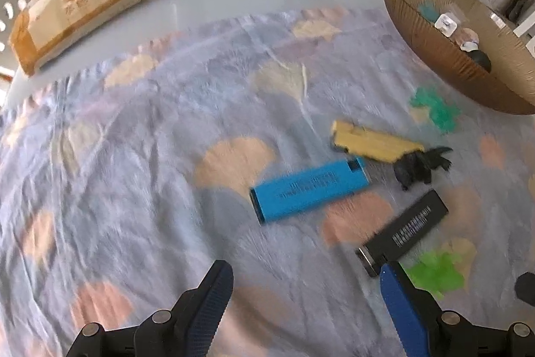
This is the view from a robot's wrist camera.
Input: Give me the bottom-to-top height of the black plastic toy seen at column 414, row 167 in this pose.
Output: ~3.0cm
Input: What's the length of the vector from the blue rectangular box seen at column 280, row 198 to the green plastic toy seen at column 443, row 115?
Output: ~17.1cm
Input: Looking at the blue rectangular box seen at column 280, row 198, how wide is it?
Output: ~2.4cm
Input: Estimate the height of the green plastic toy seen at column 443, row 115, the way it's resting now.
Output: ~1.6cm
